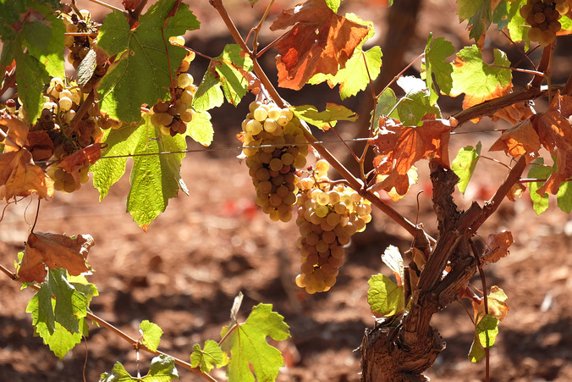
Operator: Estimate depth: the grapevine leaf seen at 144,169.
Robot: 116.8 centimeters.
Operator: What distance is the dead leaf on vine seen at 558,139 from the camera at?
Robot: 107.4 centimeters.
Operator: What's the depth of the dried brown leaf seen at 54,255 in this frame?
Robot: 111.1 centimeters.
Operator: Can you measure the bunch of grapes seen at 327,227 to the dried brown leaf seen at 54,255?
Robot: 32.2 centimeters.
Operator: Find the depth of the bunch of grapes seen at 327,227.
Robot: 115.7 centimeters.
Operator: Let me know the depth of point 322,17.
Robot: 112.9 centimeters.
